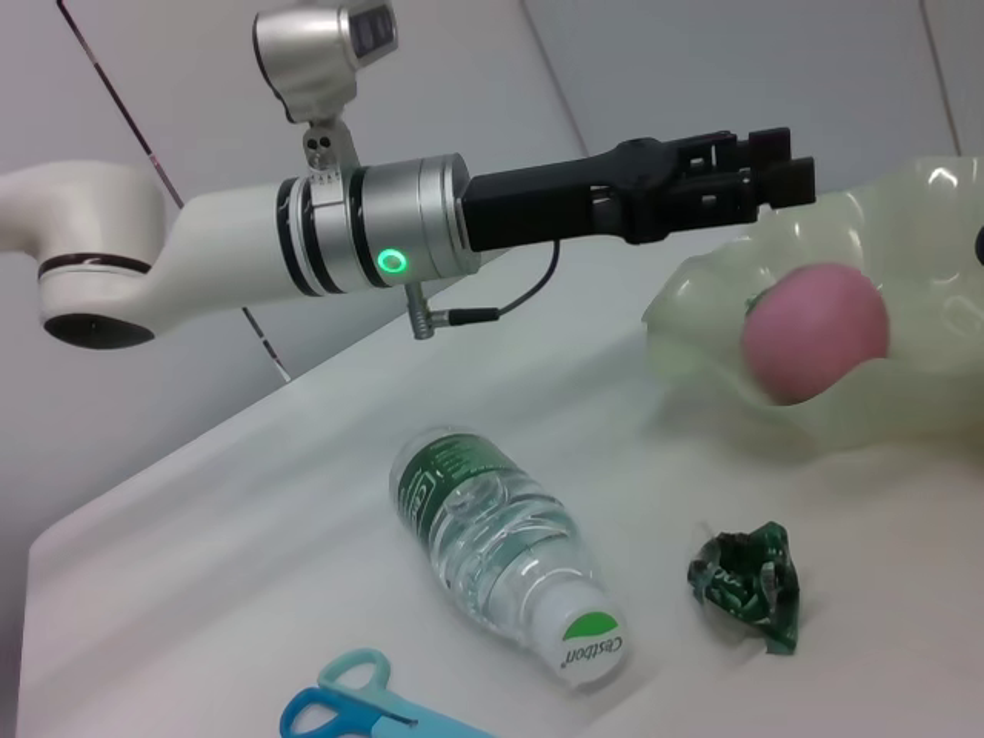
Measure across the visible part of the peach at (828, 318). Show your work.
Actual span ~ 6.6 cm
Edges: (748, 365), (877, 291)
Span in the image = sqrt((877 - 748)**2 + (365 - 291)**2) = 149 px
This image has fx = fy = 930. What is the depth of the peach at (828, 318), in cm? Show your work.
Distance = focal length * actual span / span in the image = 930 * 6.6 / 149 = 41.2 cm
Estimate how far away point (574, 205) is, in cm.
40.4
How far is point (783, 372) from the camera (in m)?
0.429
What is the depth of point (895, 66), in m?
0.549
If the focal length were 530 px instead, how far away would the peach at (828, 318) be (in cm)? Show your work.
Distance = focal length * actual span / span in the image = 530 * 6.6 / 149 = 23.5 cm
